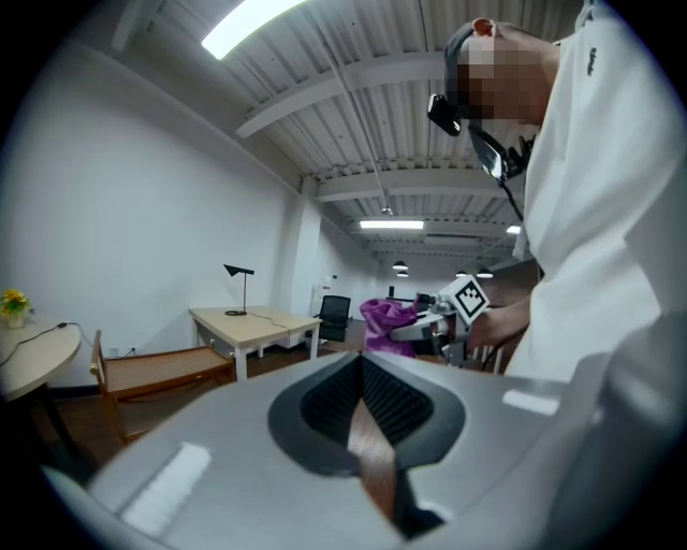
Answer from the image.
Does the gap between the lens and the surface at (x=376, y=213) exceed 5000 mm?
No
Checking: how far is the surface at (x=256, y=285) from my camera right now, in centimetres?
189.6 cm or so.
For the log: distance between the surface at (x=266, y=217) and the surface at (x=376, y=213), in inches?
My estimate is 101.6 in.
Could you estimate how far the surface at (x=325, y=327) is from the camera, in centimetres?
Looks like 218.9 cm.
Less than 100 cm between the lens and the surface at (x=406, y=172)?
No
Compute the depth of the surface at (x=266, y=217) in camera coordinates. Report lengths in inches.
It's 78.1 in away.
